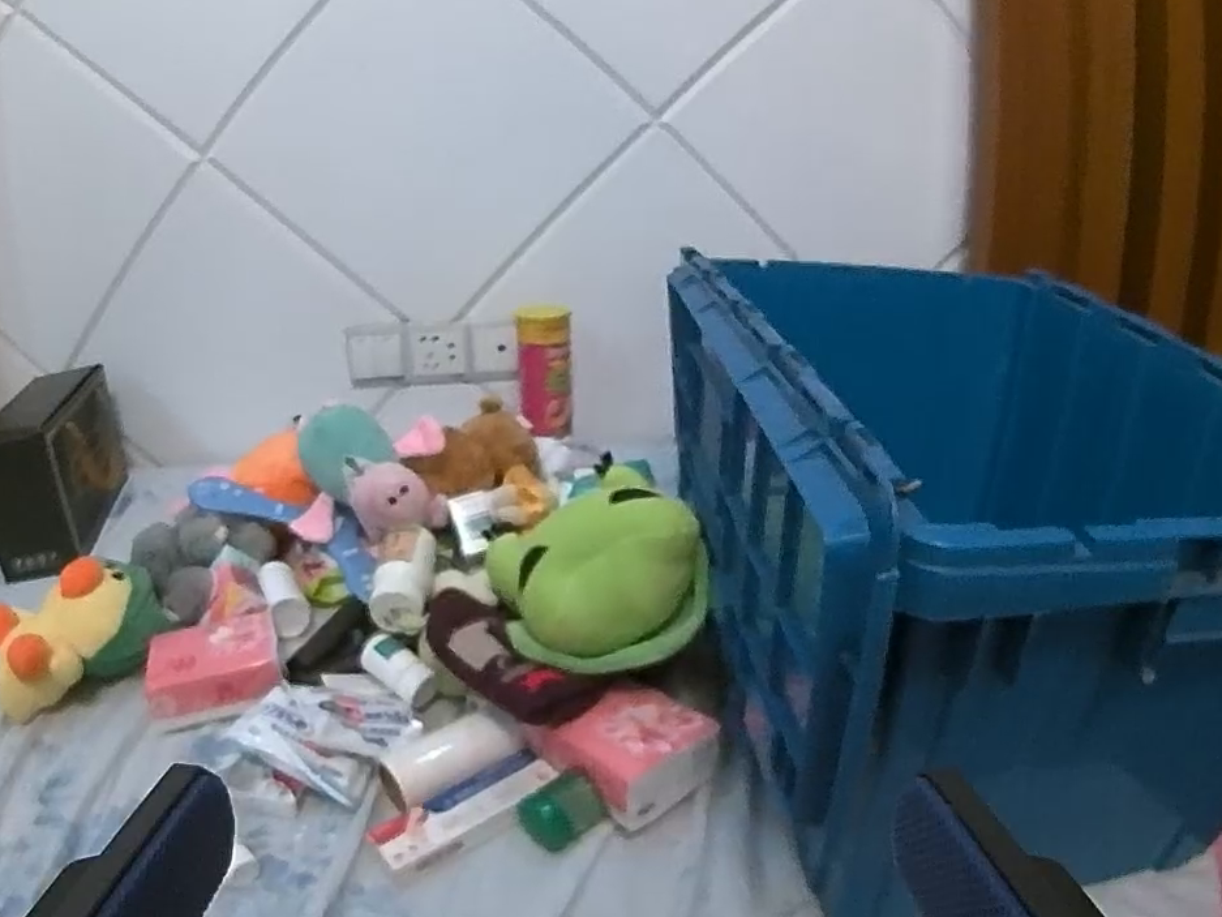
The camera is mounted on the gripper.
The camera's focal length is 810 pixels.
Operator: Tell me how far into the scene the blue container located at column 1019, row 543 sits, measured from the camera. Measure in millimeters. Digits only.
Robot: 253
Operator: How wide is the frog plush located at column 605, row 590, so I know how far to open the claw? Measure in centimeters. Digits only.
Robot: 15
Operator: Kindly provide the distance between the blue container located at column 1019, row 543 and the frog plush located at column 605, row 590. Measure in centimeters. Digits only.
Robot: 30
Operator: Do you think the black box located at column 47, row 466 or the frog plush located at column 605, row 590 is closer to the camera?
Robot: frog plush
